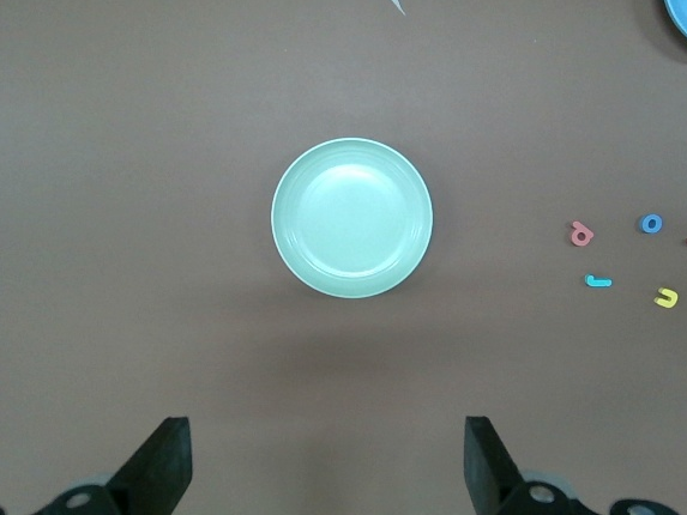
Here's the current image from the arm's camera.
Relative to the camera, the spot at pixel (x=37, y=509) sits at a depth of 67.7 centimeters.
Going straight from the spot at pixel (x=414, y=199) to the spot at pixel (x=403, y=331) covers 17.5 centimeters.
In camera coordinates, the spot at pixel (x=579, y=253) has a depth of 59.2 centimeters.
